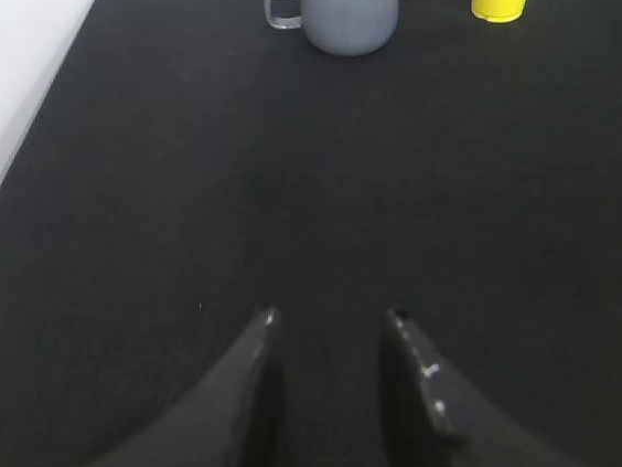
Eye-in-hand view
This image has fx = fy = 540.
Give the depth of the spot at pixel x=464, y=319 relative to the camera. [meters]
0.313
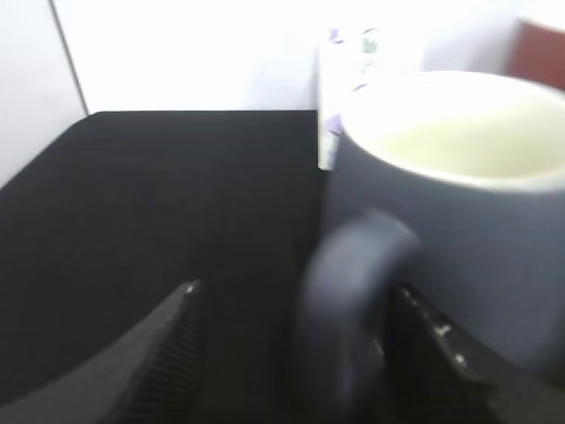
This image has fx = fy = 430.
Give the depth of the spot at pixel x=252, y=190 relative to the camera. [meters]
0.247
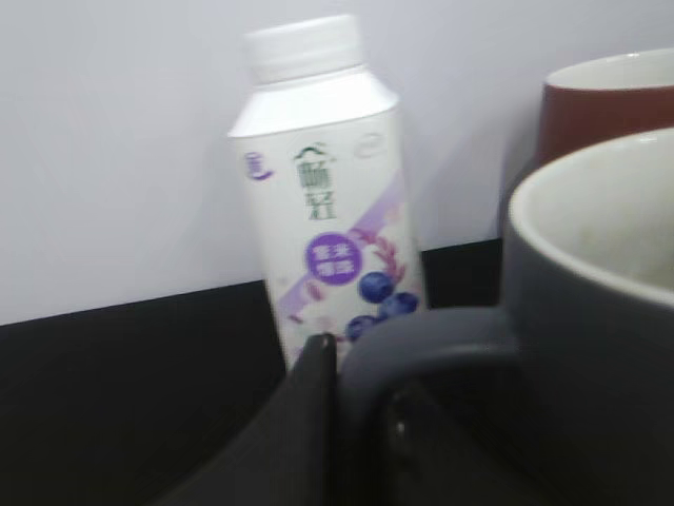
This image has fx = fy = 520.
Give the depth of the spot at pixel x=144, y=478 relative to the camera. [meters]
0.156
